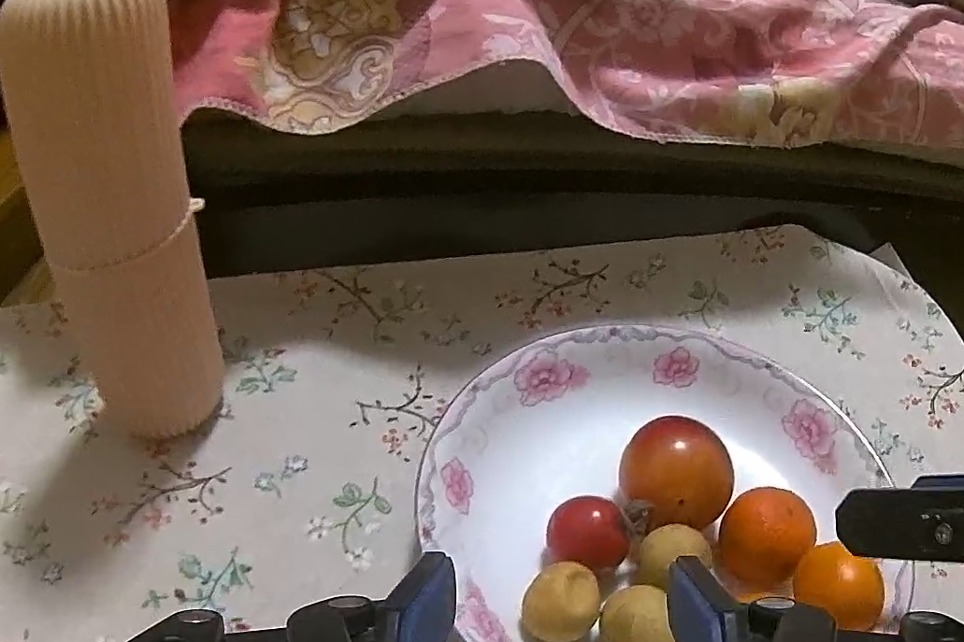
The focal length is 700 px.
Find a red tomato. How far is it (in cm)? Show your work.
Pixel: (585, 531)
Endpoints: (549, 521), (630, 541)
Apparent size = √((630 - 549)² + (541 - 521)²) = 83 px
True size ≈ 2.9 cm
Depth = focal length · true size / apparent size = 700 · 2.9 / 83 = 24.5 cm
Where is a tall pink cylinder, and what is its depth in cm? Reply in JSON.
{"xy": [81, 37], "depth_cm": 14.3}
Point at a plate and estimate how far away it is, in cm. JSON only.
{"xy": [539, 430], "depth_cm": 28.5}
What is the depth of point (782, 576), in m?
0.242
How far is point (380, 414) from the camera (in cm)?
29.7
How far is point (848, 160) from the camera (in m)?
0.394
